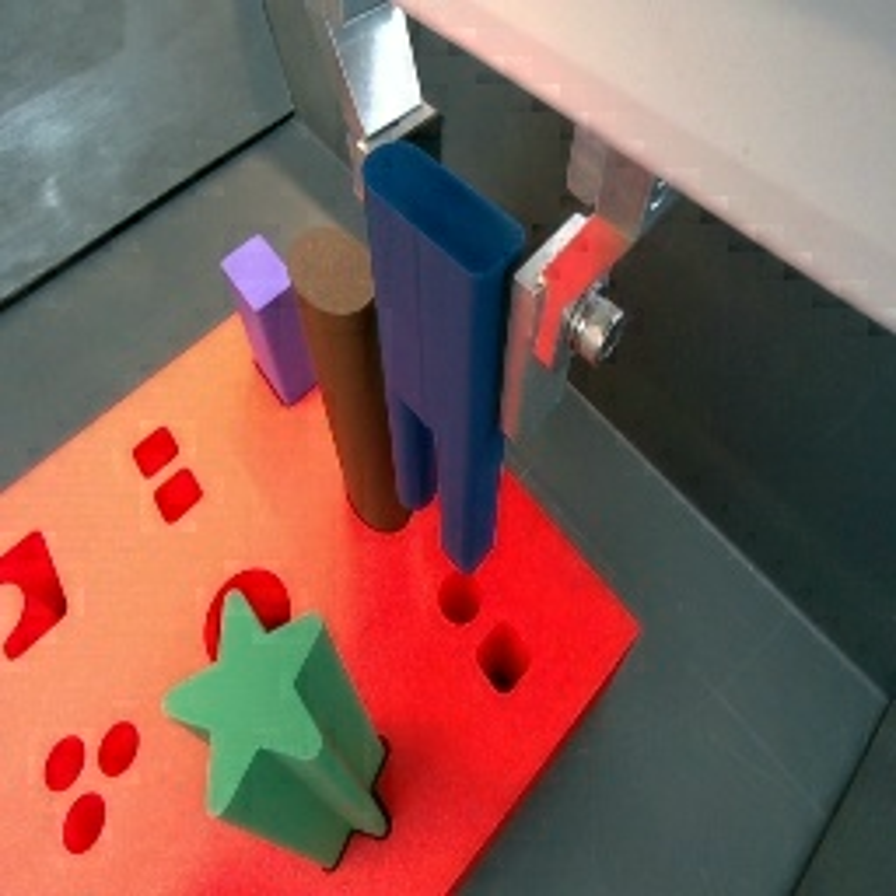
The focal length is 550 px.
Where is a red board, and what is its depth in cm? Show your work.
Position in the image: (470, 687)
Edges: (64, 607), (621, 607)
Size in pixels = 621 - 64 = 557 px
True size ≈ 23.3 cm
Distance = focal length × true size / size in pixels = 550 × 23.3 / 557 = 23.0 cm
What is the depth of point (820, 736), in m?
0.241
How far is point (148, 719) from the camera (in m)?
0.209
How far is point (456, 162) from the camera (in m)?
0.350
